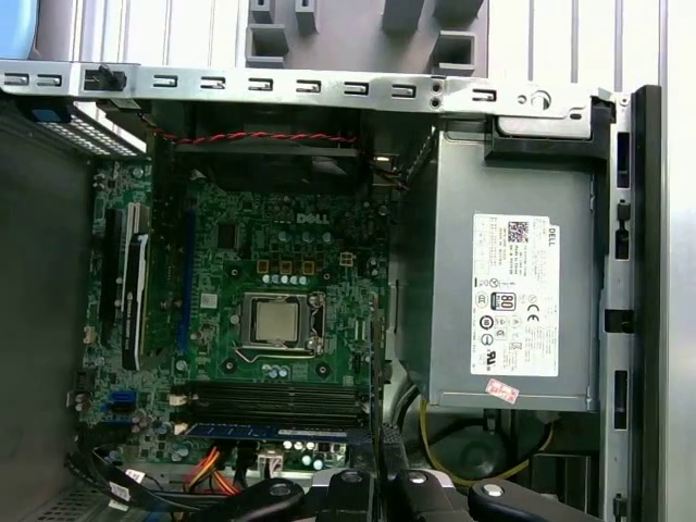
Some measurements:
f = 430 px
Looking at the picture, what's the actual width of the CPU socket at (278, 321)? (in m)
0.045 metres
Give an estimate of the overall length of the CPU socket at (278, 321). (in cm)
6.5 centimetres
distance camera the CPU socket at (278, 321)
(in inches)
13.5 inches
